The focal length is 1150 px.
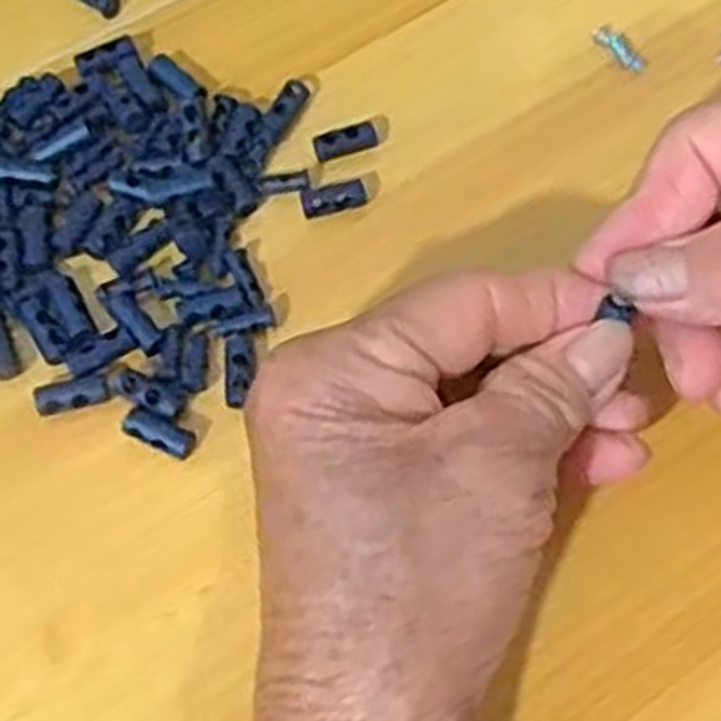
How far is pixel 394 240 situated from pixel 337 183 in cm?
2.2

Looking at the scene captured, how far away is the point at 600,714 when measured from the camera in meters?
0.27

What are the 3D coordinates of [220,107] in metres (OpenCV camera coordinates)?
(-0.040, -0.072, 0.332)

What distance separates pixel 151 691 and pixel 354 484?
0.09 m

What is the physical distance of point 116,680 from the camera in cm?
27.9

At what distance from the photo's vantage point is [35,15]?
34.7cm

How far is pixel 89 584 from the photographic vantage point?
288 millimetres

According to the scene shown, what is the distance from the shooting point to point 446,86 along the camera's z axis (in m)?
0.34

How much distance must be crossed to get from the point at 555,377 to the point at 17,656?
5.67 inches

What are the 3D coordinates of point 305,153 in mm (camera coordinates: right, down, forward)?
(-16, -59, 332)

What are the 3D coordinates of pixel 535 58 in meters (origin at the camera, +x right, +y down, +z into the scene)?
(0.053, -0.091, 0.346)

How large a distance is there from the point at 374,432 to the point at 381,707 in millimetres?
53

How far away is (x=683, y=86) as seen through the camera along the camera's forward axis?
1.141ft

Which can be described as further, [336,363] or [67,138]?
[67,138]

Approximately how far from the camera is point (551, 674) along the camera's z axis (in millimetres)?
278

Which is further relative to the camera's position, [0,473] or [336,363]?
[0,473]

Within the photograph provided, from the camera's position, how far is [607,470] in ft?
0.87

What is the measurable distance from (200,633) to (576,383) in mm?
109

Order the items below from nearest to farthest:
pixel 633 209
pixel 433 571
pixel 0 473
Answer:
pixel 433 571 < pixel 633 209 < pixel 0 473

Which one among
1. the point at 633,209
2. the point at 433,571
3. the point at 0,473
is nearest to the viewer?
the point at 433,571

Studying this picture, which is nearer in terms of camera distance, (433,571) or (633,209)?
(433,571)

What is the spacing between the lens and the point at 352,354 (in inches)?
9.37

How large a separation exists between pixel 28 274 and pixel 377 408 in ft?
0.40
